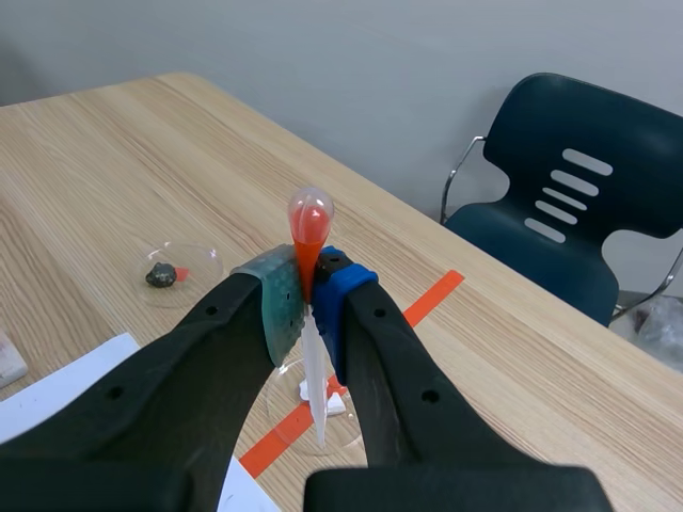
The distance from the camera to the point at (533, 225) is 110cm.
The distance from the camera to the point at (57, 85) is 111cm.
The distance from the camera to the point at (342, 321) is 10cm.
The distance from the camera to the point at (90, 133) is 61cm.
The distance from the camera to the point at (180, 65) is 104cm.
The distance from the camera to the point at (486, 133) is 105cm.
The z-distance from the camera to the point at (604, 270) is 101cm.
